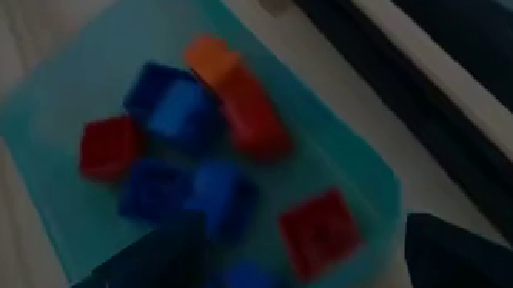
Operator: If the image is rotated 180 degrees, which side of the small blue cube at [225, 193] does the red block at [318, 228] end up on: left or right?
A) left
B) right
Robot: A) left
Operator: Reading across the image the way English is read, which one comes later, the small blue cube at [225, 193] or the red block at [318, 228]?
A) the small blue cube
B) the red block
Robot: B) the red block
